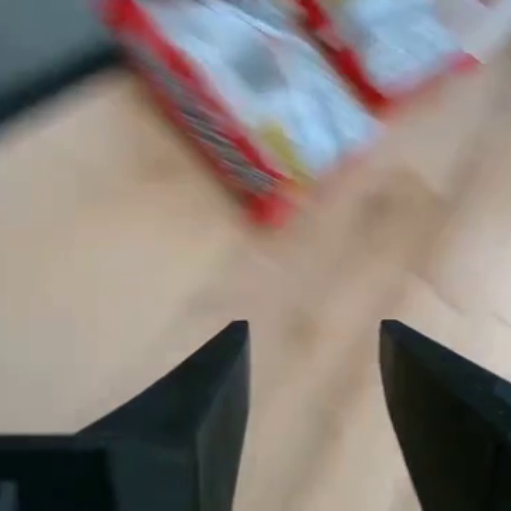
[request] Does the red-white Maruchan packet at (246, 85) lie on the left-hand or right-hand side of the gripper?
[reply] left
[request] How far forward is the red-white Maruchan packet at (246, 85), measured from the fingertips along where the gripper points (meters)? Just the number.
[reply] 0.143
